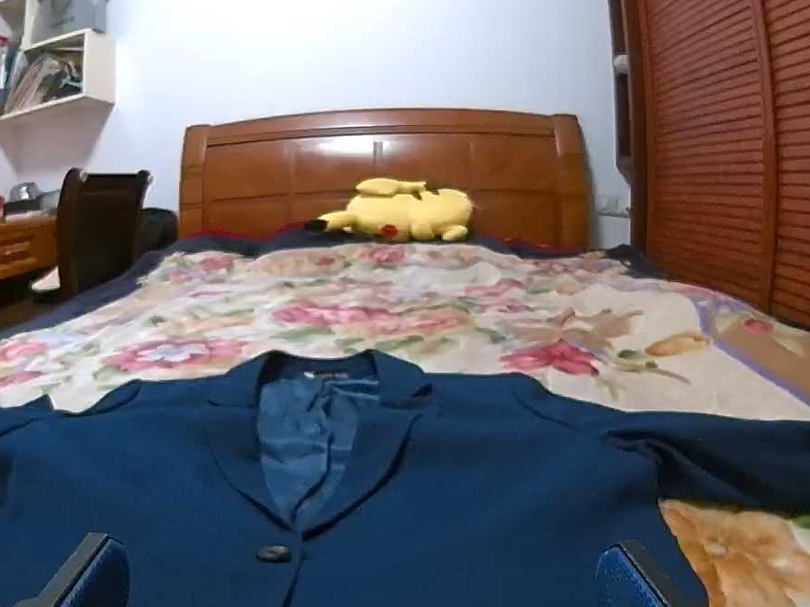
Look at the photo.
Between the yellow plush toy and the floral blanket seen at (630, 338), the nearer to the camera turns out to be the floral blanket.
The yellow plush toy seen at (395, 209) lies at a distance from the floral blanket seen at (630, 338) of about 108.0 centimeters.
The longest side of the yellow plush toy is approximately 37.7 centimeters.
